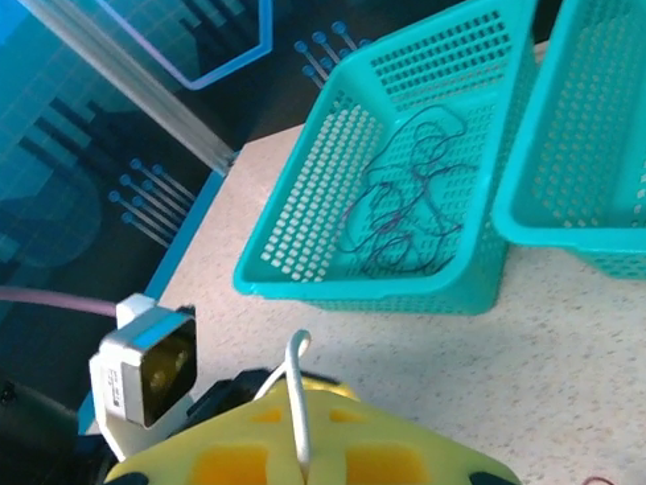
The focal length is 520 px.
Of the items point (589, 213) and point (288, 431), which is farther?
point (589, 213)

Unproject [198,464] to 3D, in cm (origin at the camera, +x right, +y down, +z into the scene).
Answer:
(-1.7, 3.0, 6.9)

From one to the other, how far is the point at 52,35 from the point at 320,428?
3.094ft

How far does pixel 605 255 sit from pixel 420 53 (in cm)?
35.3

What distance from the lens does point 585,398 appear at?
354 mm

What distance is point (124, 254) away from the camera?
886 mm

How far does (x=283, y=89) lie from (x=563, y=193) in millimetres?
538

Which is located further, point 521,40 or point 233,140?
point 233,140

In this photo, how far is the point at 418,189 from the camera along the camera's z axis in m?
0.578

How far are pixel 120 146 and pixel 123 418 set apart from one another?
756 mm

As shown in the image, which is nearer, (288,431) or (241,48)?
(288,431)

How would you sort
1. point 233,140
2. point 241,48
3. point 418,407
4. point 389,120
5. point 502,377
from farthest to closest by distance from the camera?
point 233,140 → point 241,48 → point 389,120 → point 418,407 → point 502,377

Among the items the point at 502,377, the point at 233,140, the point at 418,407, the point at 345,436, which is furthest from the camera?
the point at 233,140

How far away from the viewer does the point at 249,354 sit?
0.604 m

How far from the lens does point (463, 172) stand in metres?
0.547

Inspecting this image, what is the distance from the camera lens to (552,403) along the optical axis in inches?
14.40

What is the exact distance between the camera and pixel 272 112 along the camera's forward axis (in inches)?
34.66

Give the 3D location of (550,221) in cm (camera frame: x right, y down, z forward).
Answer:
(15.9, -1.5, 37.0)

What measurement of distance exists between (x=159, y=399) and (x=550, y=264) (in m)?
0.327

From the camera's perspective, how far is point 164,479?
2.47 inches

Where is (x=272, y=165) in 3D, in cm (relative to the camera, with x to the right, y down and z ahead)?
(-8.4, -12.7, 85.2)

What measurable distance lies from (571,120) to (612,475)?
0.247 m

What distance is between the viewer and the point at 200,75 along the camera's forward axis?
86.1 centimetres
